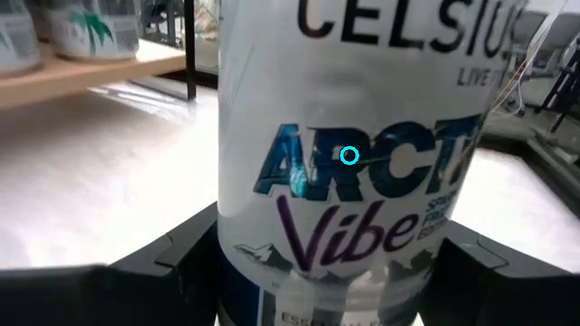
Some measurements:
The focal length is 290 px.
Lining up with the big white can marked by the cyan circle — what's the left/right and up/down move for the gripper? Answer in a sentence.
Slide 0.0cm to the right and 3.9cm up.
